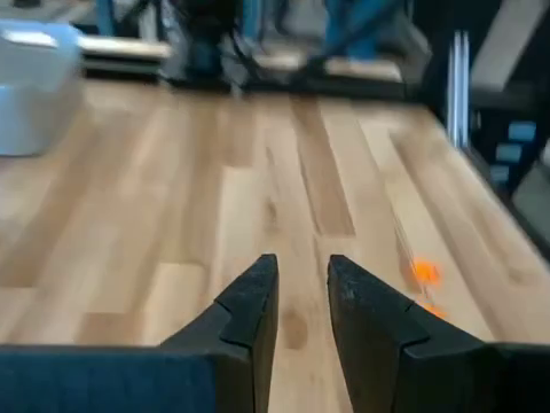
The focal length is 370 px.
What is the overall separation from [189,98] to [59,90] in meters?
0.18

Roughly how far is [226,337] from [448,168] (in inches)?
18.99

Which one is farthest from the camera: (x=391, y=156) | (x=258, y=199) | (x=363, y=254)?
(x=391, y=156)

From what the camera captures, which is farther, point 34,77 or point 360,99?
point 360,99

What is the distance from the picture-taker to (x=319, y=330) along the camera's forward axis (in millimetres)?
277

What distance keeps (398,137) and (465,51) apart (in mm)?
160

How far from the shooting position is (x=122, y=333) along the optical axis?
0.26 m

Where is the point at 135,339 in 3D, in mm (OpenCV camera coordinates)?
(-97, 92, 256)

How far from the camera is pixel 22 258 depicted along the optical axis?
29.6 centimetres

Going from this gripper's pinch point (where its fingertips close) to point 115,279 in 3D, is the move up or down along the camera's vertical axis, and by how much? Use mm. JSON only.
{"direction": "down", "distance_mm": 38}

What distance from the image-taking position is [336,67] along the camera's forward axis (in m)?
0.66

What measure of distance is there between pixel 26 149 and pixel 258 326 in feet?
1.40

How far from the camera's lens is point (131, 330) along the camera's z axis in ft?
0.85

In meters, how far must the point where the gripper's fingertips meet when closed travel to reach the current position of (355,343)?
0.03

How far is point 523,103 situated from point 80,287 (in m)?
0.69

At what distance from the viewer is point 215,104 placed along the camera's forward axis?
0.54m

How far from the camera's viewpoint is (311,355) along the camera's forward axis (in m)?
0.26

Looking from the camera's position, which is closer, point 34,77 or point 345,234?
point 345,234

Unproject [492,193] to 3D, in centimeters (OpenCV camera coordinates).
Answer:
(26.1, -1.6, 44.4)

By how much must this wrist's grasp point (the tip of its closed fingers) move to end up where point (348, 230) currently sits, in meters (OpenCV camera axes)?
(0.063, 0.003, 0.257)

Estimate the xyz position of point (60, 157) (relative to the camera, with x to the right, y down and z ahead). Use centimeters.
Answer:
(-23.6, -5.3, 40.4)

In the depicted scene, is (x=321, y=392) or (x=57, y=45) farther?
(x=57, y=45)

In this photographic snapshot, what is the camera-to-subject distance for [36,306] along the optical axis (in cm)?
26.5

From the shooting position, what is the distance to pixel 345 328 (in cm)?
8.6

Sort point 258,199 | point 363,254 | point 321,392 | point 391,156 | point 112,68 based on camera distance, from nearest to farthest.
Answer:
point 321,392
point 363,254
point 258,199
point 391,156
point 112,68

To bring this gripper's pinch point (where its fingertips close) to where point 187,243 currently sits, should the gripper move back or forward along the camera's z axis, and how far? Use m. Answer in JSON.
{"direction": "forward", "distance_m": 0.220}

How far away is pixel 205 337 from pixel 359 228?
1.061 feet
